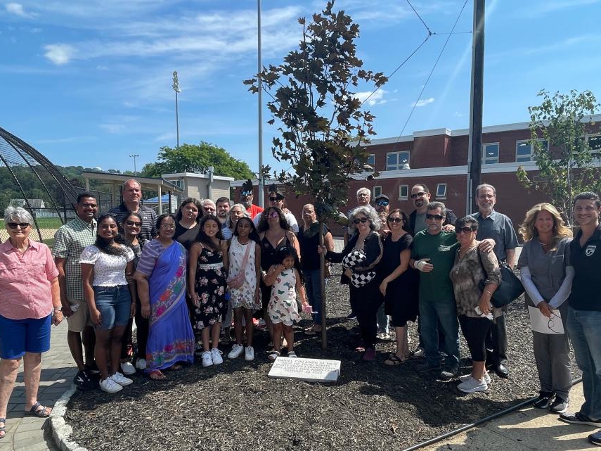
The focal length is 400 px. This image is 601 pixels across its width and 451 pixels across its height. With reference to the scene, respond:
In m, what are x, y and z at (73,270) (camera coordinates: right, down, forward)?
(-2.36, 0.47, 4.26)

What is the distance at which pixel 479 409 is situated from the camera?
12.7 ft

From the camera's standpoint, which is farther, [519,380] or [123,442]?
[519,380]

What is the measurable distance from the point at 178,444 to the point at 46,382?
2484 millimetres

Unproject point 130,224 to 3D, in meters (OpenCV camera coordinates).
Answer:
(-1.87, -0.02, 4.49)

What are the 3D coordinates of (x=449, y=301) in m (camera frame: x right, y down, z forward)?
(1.60, 0.82, 4.31)

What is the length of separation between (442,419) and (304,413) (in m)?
1.27

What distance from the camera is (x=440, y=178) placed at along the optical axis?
82.5 ft

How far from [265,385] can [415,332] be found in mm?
2951

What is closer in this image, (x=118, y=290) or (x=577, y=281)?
(x=577, y=281)

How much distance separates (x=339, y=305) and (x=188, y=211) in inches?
152

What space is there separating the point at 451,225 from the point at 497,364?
1697mm

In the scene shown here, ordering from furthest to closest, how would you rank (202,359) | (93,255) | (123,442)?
1. (202,359)
2. (93,255)
3. (123,442)

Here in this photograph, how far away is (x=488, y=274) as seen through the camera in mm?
3930

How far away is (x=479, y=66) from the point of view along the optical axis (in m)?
6.91

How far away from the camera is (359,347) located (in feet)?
17.3

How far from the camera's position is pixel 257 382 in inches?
166

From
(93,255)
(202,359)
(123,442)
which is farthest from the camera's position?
(202,359)

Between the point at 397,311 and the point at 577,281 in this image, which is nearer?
the point at 577,281

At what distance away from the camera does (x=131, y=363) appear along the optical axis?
4870 mm

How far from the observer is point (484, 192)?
474 cm

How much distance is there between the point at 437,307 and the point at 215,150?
180 feet

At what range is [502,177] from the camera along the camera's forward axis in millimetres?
23522
